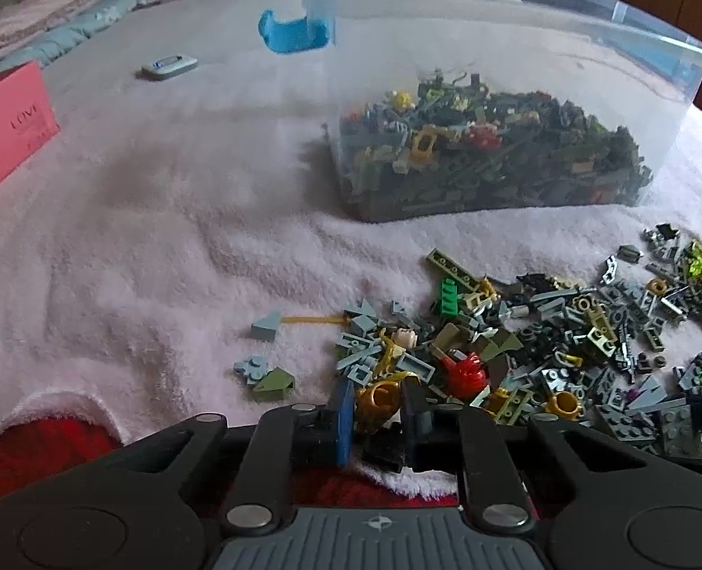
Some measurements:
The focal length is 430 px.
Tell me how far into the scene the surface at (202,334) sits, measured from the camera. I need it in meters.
0.200 meters.
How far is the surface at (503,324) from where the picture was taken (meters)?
0.208 meters.
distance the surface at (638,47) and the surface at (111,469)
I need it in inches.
11.5 inches.
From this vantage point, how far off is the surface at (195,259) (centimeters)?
24.4 centimeters.
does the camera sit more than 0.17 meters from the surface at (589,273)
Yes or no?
Yes.
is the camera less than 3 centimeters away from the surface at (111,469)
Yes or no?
No.
